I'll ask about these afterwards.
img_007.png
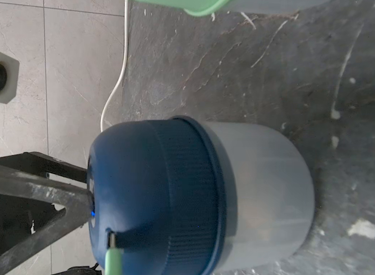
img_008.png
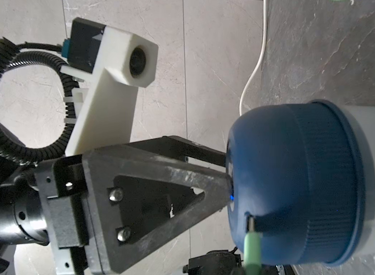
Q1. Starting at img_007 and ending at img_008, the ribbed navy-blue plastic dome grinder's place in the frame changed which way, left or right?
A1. Right.

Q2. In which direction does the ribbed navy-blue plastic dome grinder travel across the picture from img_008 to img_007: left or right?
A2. Left.

